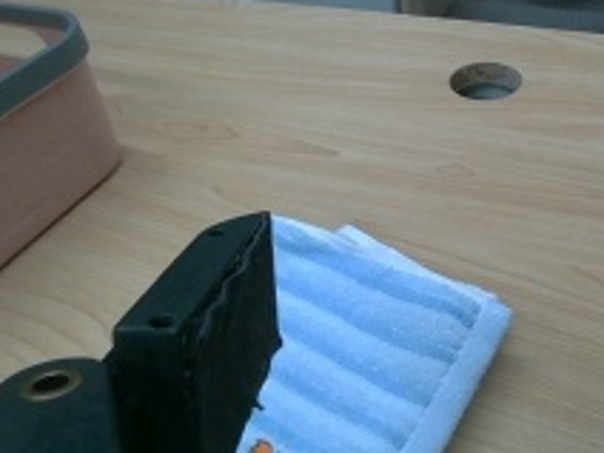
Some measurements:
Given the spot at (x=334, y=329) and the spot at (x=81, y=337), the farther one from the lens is the spot at (x=81, y=337).
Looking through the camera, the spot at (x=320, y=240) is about 285 millimetres away.
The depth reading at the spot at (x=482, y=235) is 302 millimetres.
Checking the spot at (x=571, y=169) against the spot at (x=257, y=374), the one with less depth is the spot at (x=257, y=374).
